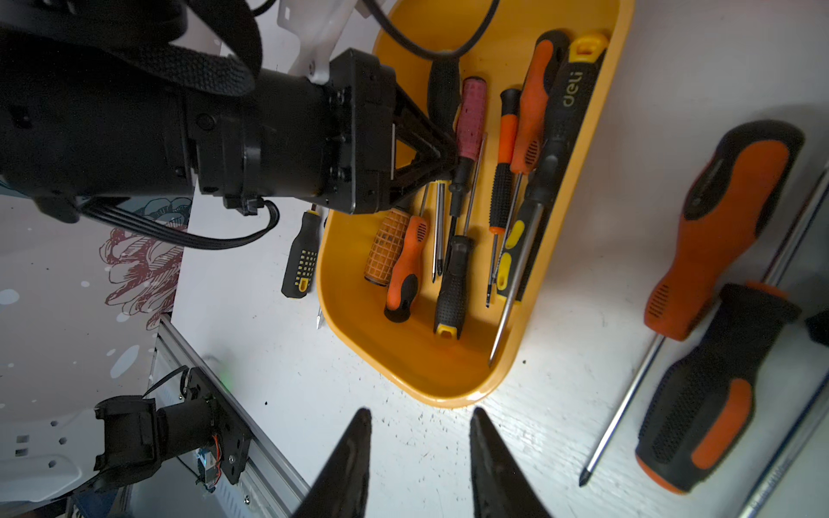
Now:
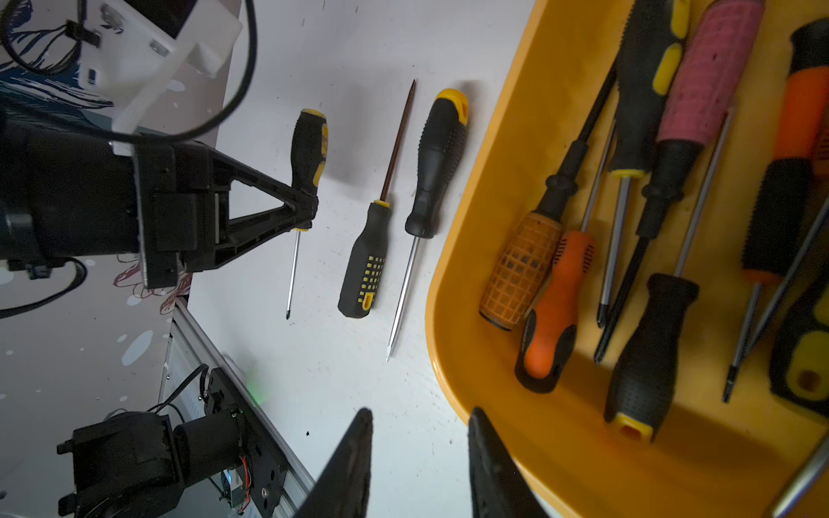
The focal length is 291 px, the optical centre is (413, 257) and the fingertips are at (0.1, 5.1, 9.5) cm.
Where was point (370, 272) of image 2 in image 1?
[304, 262]
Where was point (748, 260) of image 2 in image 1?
[491, 221]
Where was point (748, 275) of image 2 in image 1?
[491, 230]
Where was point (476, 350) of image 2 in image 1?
[356, 298]
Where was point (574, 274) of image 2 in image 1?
[412, 242]
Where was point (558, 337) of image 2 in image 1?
[403, 281]
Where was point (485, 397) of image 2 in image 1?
[359, 327]
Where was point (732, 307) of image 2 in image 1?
[488, 251]
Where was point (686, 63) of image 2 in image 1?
[463, 114]
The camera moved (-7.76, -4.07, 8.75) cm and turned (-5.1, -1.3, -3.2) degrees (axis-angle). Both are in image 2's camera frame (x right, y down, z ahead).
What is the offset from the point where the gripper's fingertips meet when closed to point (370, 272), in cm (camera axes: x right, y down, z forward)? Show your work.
In image 1: (304, 262)
Lens distortion: small
Without the rotation = (304, 262) rotated by (5.1, 1.3, 3.2) degrees = (312, 230)
Parallax in x = 312 − 370 = -58 px
Pixels from centre = 312 − 413 = -101 px
Depth = (focal length × move right − pixels from centre × move ahead) / parallax = (291 × (-7.76) − (-101) × 8.75) / (-58) = (-2258.16 − (-883.75)) / (-58) = -1374.41 / (-58) = 23.7 cm
Right of the camera = (x − centre x) × depth / focal length = (370 − 413) × 23.7 / 291 = -3.5 cm
Down from the camera = (y − centre y) × depth / focal length = (272 − 257) × 23.7 / 291 = 1.2 cm
From the fingertips = (right, down, depth) − fingertips = (-3.5, 1.2, 23.7) − (0.1, 5.1, 9.5) = (-3.6, -3.9, 14.2) cm
Between the fingers? no
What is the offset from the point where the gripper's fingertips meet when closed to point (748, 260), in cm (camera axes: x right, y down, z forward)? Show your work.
In image 1: (491, 221)
Lens distortion: small
Without the rotation = (491, 221) rotated by (5.1, 1.3, 3.2) degrees = (502, 199)
Parallax in x = 502 − 748 = -246 px
Pixels from centre = 502 − 413 = 89 px
Depth = (focal length × move right − pixels from centre × move ahead) / parallax = (291 × (-7.76) − 89 × 8.75) / (-246) = (-2258.16 − 778.75) / (-246) = -3036.91 / (-246) = 12.3 cm
Right of the camera = (x − centre x) × depth / focal length = (748 − 413) × 12.3 / 291 = 14.2 cm
Down from the camera = (y − centre y) × depth / focal length = (260 − 257) × 12.3 / 291 = 0.1 cm
From the fingertips = (right, down, depth) − fingertips = (14.2, 0.1, 12.3) − (0.1, 5.1, 9.5) = (14.1, -5.0, 2.8) cm
Between the fingers? no
